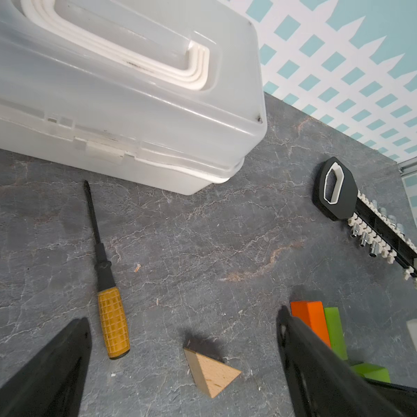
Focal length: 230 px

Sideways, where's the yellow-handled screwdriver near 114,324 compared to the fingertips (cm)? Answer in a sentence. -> I need to move sideways to line up with the yellow-handled screwdriver near 114,324, and the move is 5.9 cm left.
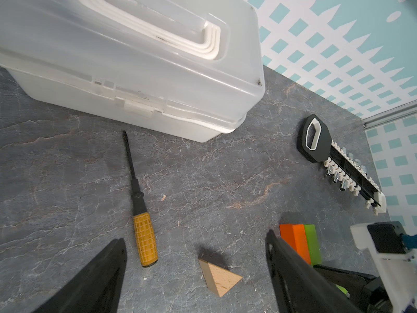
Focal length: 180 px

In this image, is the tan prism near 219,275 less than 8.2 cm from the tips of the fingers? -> no
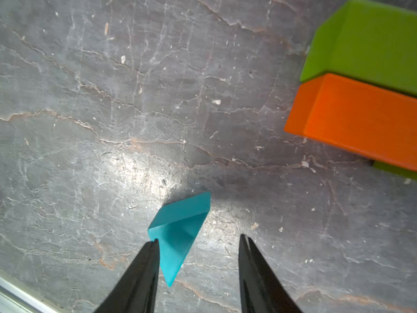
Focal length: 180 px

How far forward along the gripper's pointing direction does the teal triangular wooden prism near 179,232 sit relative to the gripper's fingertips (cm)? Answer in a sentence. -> Along the tool axis, the teal triangular wooden prism near 179,232 sits beyond the tool tip by 1.4 cm.
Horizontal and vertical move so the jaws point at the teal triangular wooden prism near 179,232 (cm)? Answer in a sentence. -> Aiming the tool tip at the teal triangular wooden prism near 179,232 without moving forward requires 1.3 cm left and 0.2 cm up.
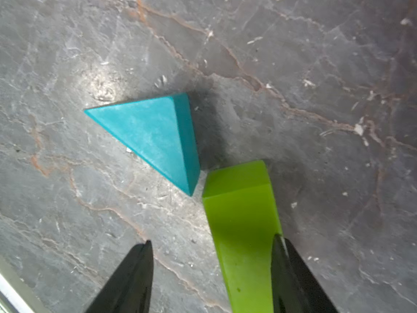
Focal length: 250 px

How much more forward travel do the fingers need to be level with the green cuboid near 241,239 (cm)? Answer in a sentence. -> Along the tool axis, the green cuboid near 241,239 sits beyond the tool tip by 1.1 cm.
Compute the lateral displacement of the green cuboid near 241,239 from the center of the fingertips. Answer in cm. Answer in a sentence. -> The TCP must translate sideways to align with the green cuboid near 241,239, by 1.1 cm right.
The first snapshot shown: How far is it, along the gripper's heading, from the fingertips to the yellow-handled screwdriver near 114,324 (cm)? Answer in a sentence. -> The forward distance from the fingertips along the gripper's pointing direction to the yellow-handled screwdriver near 114,324 is 7.6 cm.
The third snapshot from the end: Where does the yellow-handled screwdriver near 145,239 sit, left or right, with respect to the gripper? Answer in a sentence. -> The side of the gripper that the yellow-handled screwdriver near 145,239 is on is the left.
